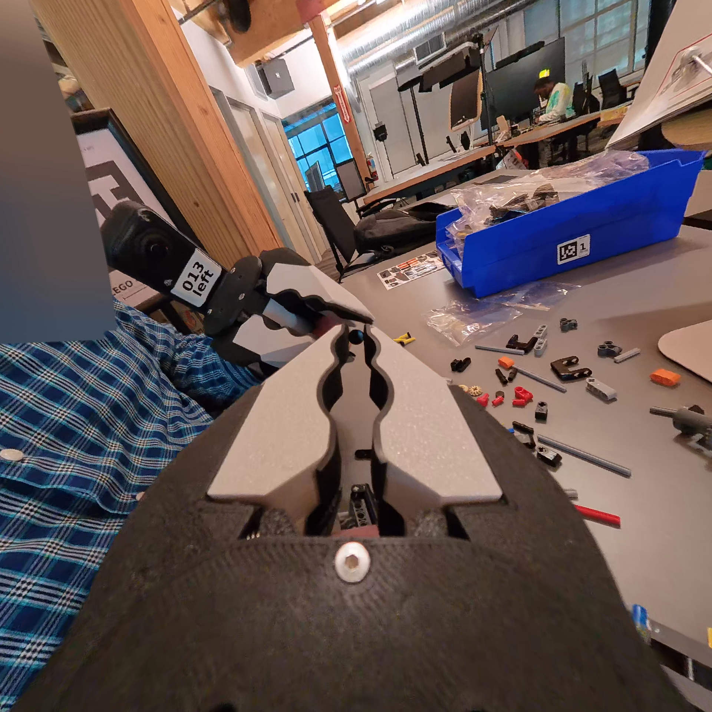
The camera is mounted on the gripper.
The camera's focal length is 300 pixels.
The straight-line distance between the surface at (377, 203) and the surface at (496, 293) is 202.5 centimetres.
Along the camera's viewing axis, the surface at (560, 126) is 329.9 centimetres out.
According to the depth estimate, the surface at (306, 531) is 21.9 centimetres from the camera.
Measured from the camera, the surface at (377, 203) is 220.2 centimetres away.
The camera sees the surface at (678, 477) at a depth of 18.2 centimetres.
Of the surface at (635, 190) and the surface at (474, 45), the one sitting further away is the surface at (474, 45).
